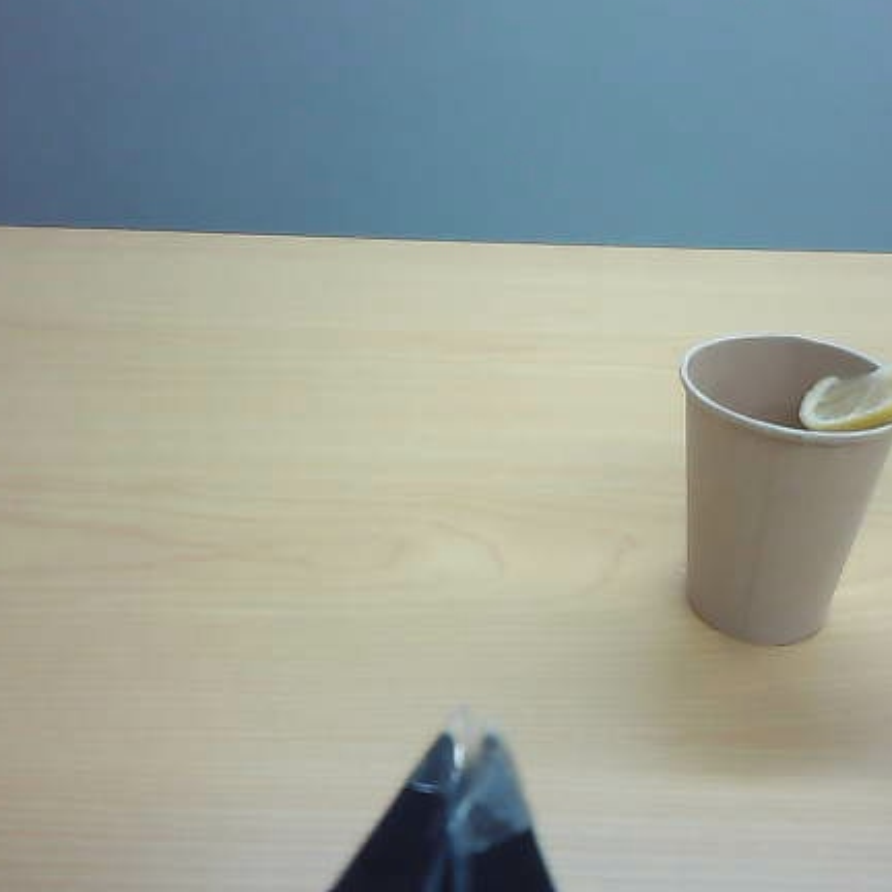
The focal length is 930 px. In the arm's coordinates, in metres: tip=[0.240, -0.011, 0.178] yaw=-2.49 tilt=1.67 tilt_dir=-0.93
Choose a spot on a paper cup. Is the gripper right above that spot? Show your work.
Paper cup: at (779, 490)
Spot straight below the gripper: below the picture
Error right in the picture ≈ 0.080 m
Error up in the picture ≈ 0.188 m
Picture right, in the arm's axes = (cos(yaw), sin(yaw)) = (cos(-2.49), sin(-2.49)) = (-0.795, -0.606)
Picture up, in the arm's axes = (-sin(yaw), cos(yaw)) = (0.606, -0.795)
Move = error right × picture right + error up × picture up = 0.080 × (-0.795, -0.606) + 0.188 × (0.606, -0.795) = (0.050, -0.198) m
Target = tip + move = (0.240, -0.011) + (0.050, -0.198) = (0.290, -0.209) m
Distance to move = √(0.050² + (-0.198)²) = 0.204 m
Lined up (within 0.02 m)? 0.204 ≥ 0.02, so no
